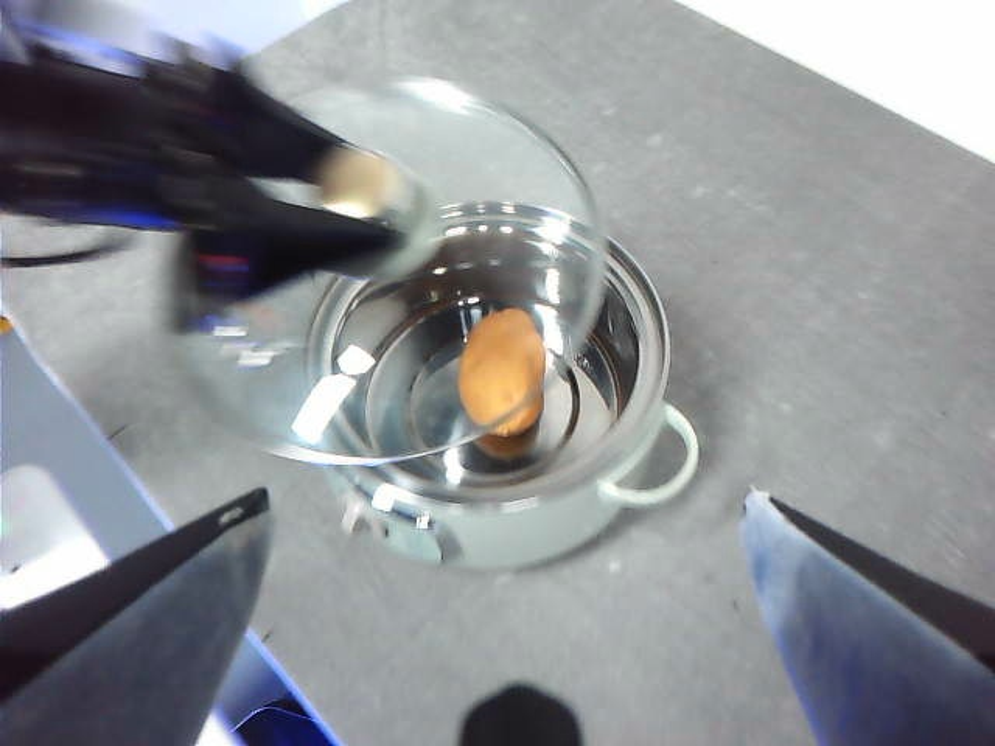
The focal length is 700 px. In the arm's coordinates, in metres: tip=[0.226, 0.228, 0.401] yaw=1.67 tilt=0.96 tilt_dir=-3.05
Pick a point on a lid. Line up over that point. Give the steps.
Lid: pixel (336, 369)
Where the gripper would land: (498, 741)
Offset right in the picture ≈ -0.113 m
Offset up in the picture ≈ 0.209 m
Picture right, in the arm's axes = (cos(yaw), sin(yaw)) = (cos(1.67), sin(1.67)) = (-0.099, 0.995)
Picture up, in the arm's axes = (-sin(yaw), cos(yaw)) = (-0.995, -0.099)
Move = offset right · picture right + offset up · picture up = -0.113 · (-0.099, 0.995) + 0.209 · (-0.995, -0.099) = (-0.197, -0.133) m
Target = tip + move = (0.226, 0.228) + (-0.197, -0.133) = (0.029, 0.095) m
Distance to move = √((-0.197)² + (-0.133)²) = 0.238 m
Lined up to begin with (within 0.02 m)? 0.238 ≥ 0.02, so no
